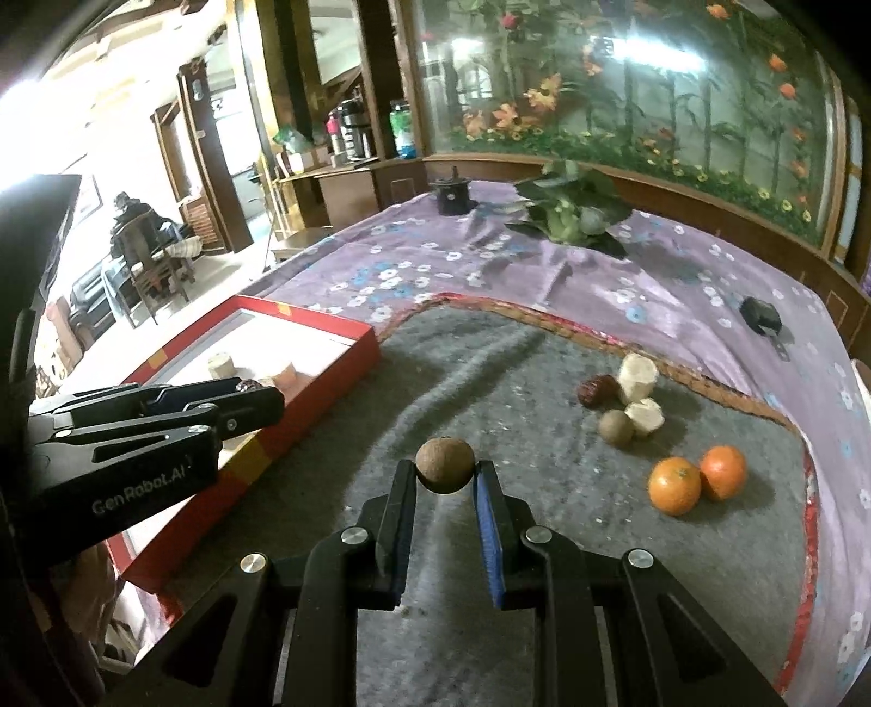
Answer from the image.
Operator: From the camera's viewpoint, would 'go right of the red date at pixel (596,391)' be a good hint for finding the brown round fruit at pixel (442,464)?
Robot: no
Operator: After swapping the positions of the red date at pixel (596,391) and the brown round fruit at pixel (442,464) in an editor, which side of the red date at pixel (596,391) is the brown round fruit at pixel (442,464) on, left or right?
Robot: right
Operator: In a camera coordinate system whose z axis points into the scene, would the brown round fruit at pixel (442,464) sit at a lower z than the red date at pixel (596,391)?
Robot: yes
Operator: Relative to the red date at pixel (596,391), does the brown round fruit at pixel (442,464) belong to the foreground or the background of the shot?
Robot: the foreground
